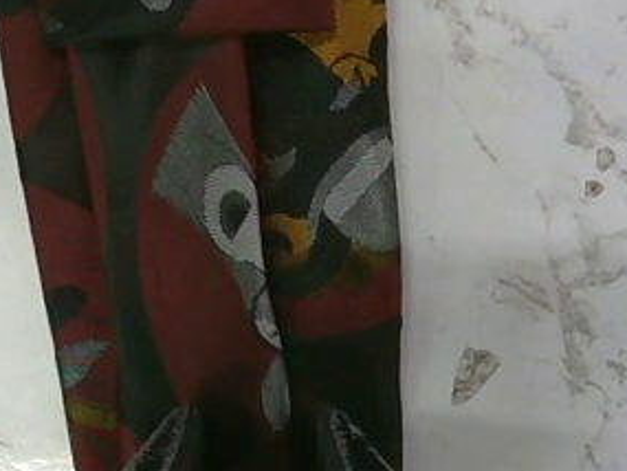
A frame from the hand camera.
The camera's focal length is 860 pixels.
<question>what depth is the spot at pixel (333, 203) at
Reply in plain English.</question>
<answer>14.3 centimetres from the camera.</answer>
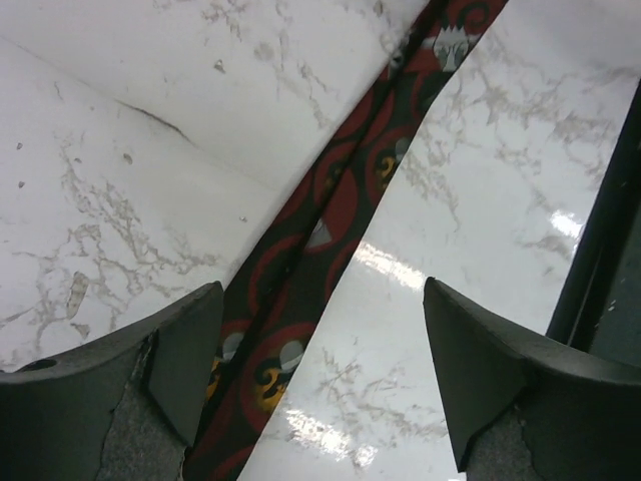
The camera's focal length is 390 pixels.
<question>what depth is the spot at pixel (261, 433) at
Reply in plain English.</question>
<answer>23.4 centimetres from the camera.</answer>
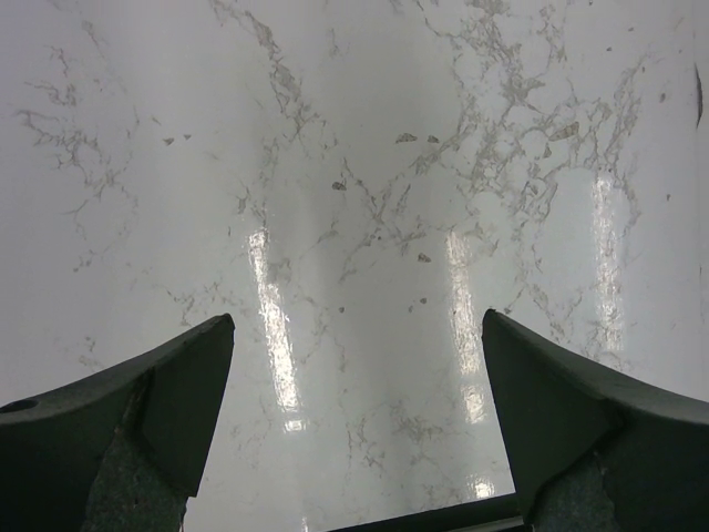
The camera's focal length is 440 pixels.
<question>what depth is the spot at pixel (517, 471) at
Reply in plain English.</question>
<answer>11.7 centimetres from the camera.</answer>
